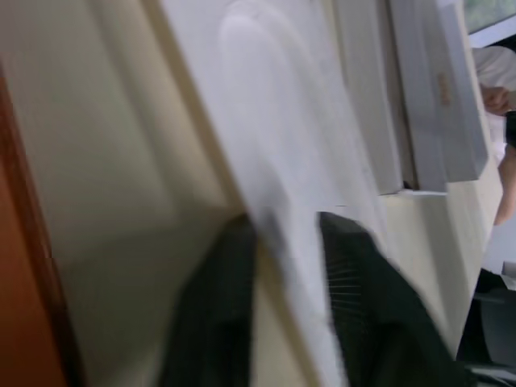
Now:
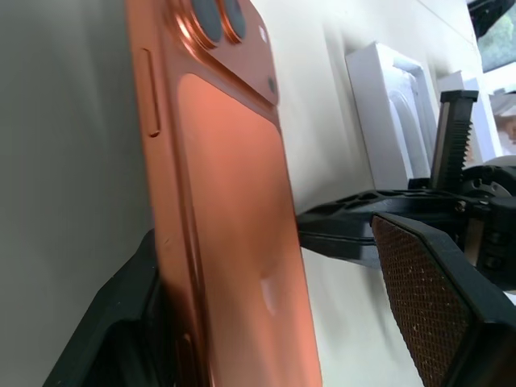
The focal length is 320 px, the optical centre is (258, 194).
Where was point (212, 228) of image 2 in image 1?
moved
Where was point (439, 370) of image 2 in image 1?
on the gripper
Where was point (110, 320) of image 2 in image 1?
on the gripper
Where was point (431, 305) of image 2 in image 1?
on the gripper
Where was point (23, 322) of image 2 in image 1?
out of view
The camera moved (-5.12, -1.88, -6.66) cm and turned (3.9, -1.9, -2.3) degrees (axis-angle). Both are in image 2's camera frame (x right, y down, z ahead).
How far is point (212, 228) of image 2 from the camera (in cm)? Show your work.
In image 1: it moved, so can't triangulate
Depth by eye ~ 7.5 cm
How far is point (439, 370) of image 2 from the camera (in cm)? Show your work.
In image 1: it moves with the camera, so can't triangulate
Depth by eye ~ 6.7 cm
